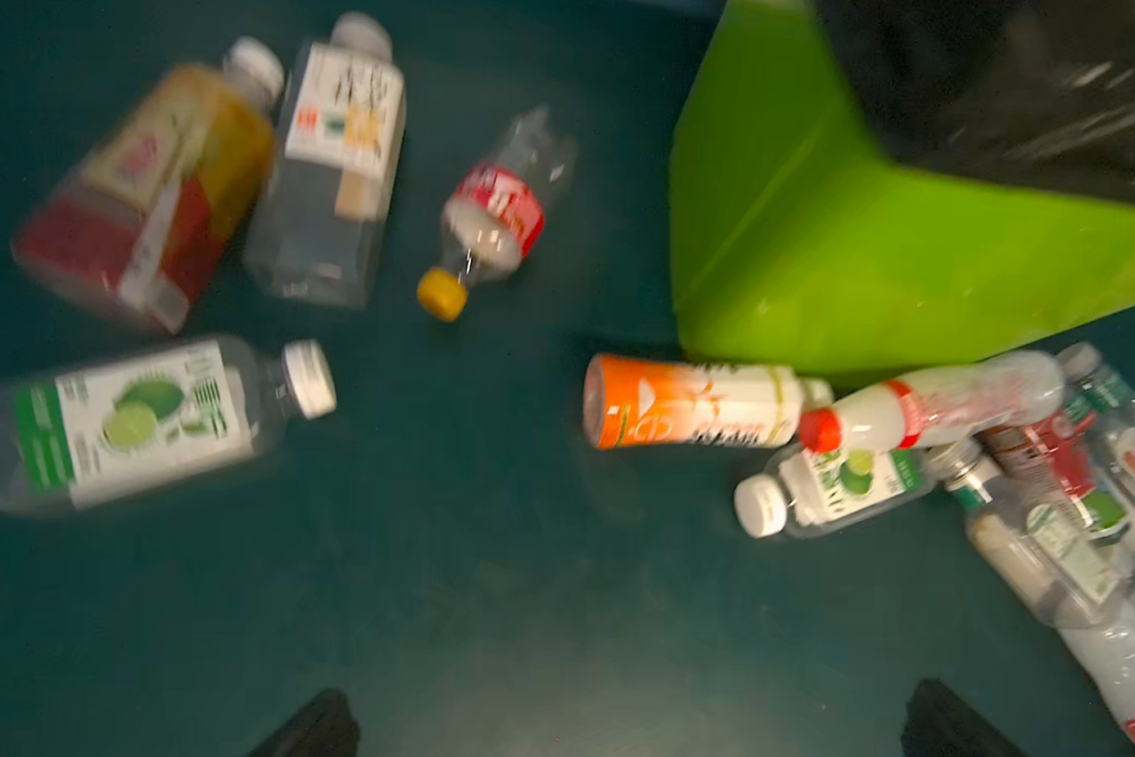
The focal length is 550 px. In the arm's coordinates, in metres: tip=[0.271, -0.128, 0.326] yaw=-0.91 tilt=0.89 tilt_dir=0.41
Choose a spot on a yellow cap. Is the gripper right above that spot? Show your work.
Yellow cap: at (443, 294)
Where the gripper would land: (483, 649)
Error right in the image ≈ -0.050 m
Error up in the image ≈ 0.205 m
Image right, in the arm's axes = (cos(yaw), sin(yaw)) = (cos(-0.91), sin(-0.91)) = (0.614, -0.790)
Image up, in the arm's axes = (-sin(yaw), cos(yaw)) = (0.790, 0.614)
Move = error right * image right + error up * image up = -0.050 * (0.614, -0.790) + 0.205 * (0.790, 0.614) = (0.131, 0.165) m
Goal = tip + move = (0.271, -0.128) + (0.131, 0.165) = (0.402, 0.037) m
Distance to move = sqrt(0.131^2 + 0.165^2) = 0.211 m
Lined up (within 0.02 m)? 0.211 >= 0.02, so no
